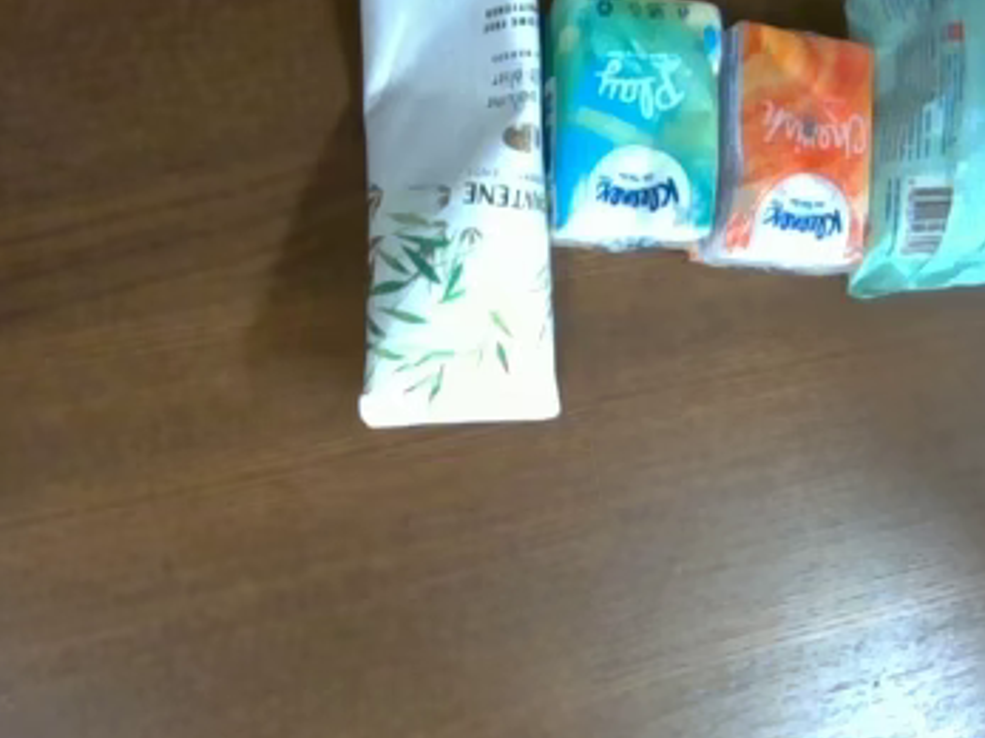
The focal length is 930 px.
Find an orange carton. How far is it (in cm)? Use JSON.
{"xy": [793, 75], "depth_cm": 29.3}
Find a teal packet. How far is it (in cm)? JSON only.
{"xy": [963, 202], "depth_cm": 30.7}
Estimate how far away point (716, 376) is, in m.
0.328
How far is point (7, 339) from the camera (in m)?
0.277
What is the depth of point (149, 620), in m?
0.294
